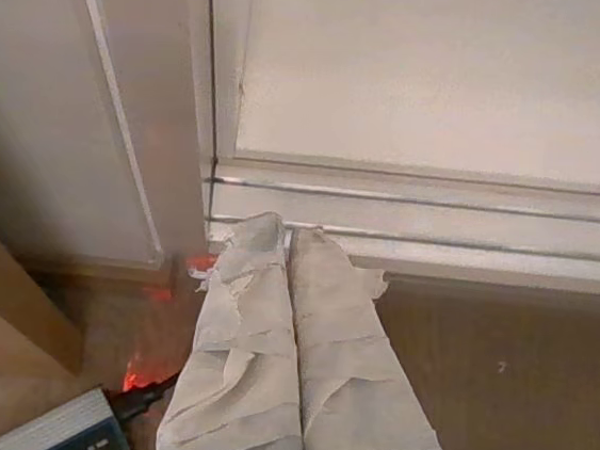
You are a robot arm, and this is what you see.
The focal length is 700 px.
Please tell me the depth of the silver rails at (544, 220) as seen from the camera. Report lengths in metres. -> 0.765 m
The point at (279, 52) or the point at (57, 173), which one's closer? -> the point at (57, 173)
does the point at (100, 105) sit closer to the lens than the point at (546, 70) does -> yes
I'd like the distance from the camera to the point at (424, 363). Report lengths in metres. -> 0.765 m
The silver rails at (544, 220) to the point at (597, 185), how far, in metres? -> 0.070 m
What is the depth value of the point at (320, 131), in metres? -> 0.768 m
